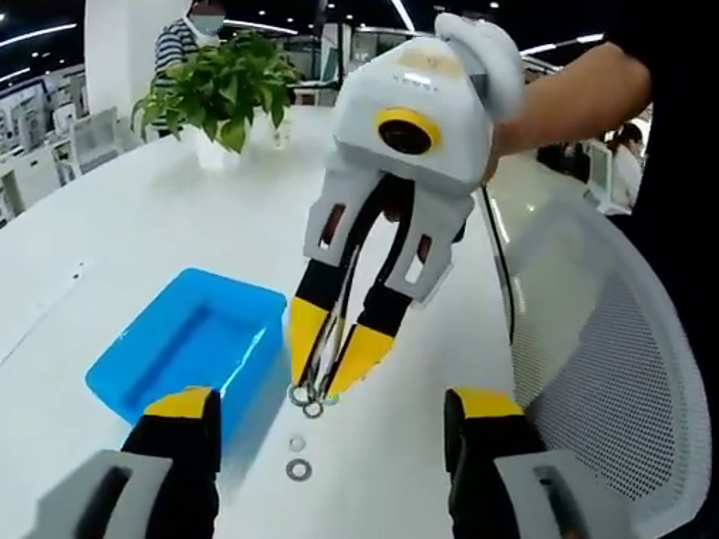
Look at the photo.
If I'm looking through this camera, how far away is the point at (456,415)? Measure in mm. 91
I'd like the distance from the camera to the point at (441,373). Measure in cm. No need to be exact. 27
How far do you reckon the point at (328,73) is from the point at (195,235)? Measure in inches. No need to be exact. 68
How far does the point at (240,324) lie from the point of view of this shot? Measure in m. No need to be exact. 0.29
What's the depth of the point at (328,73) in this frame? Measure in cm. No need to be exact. 165
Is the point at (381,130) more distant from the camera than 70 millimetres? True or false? true
